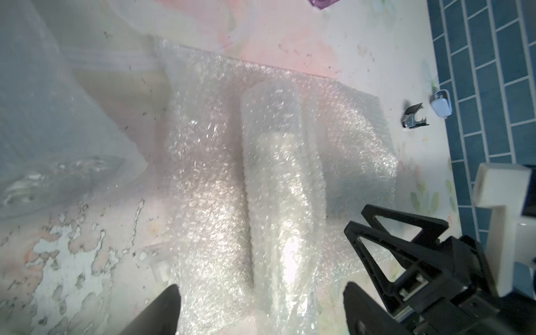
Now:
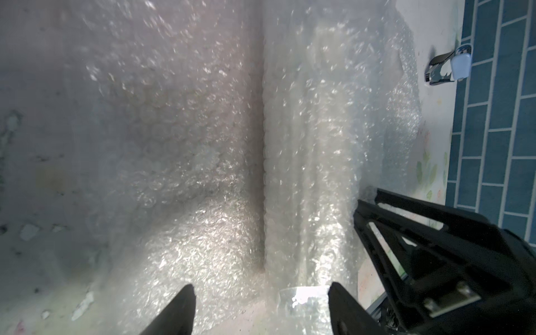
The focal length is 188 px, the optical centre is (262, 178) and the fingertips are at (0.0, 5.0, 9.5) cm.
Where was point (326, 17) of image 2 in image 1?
[279, 130]
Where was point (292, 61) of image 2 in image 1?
[260, 155]
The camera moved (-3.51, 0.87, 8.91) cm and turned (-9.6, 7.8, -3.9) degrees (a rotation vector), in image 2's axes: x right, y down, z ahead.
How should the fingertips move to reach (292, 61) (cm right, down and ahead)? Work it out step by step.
Same point in image 1: (260, 155)
Lens distortion: small, but non-square pixels can throw off triangulation
Depth ≈ 11.4 cm
Right of the camera ≈ 1.8 cm
Down from the camera ≈ -6.7 cm
From the fingertips = (right, down, depth) − fingertips = (1.8, -6.7, 11.4) − (0.0, 5.0, 9.5) = (1.8, -11.7, 1.9) cm
Between the fingers? no
